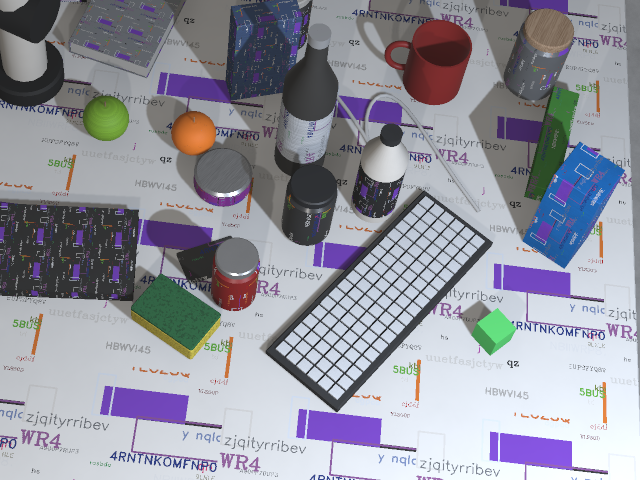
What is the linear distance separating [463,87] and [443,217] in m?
0.255

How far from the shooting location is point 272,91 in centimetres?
209.0

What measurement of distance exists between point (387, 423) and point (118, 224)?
47.4 centimetres

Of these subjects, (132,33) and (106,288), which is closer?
(106,288)

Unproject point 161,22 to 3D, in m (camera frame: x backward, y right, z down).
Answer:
(-2.109, -0.246, -0.337)

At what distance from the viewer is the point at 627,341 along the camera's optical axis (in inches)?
76.79

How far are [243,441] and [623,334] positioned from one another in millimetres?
572

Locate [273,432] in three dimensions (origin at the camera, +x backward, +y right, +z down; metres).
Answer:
(-1.826, -0.062, 0.259)

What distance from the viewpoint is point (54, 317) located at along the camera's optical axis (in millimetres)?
1876

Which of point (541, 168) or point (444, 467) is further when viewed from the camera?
point (541, 168)

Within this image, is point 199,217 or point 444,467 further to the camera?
point 199,217

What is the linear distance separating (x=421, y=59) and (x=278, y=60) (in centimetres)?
21.5

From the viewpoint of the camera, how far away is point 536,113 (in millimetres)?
2133

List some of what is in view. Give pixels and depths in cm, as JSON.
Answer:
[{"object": "box", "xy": [572, 204], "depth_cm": 187.5}, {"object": "block", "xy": [493, 331], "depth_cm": 189.1}]

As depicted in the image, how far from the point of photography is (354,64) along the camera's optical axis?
2.143 meters

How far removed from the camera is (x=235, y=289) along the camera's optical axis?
1845mm

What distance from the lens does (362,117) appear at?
2.094m

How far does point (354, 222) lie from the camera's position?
200.1 cm
